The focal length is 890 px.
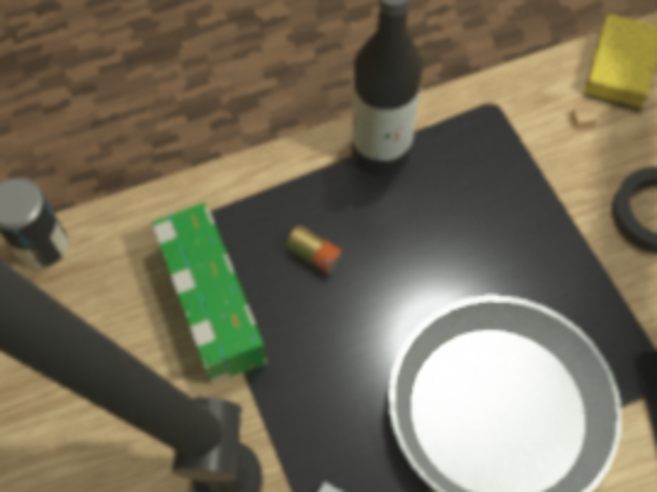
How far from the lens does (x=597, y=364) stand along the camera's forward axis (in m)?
0.997

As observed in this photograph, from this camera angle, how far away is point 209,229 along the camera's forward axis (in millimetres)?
1035

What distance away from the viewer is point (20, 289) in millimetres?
495

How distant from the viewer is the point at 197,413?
72.9 cm

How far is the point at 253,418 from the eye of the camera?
3.318ft

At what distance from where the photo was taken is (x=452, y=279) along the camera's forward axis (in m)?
1.082

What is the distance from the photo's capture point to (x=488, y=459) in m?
0.989

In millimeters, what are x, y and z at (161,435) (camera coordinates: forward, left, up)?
(698, 132, -149)

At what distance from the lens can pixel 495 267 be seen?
42.84 inches

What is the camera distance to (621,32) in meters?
1.188
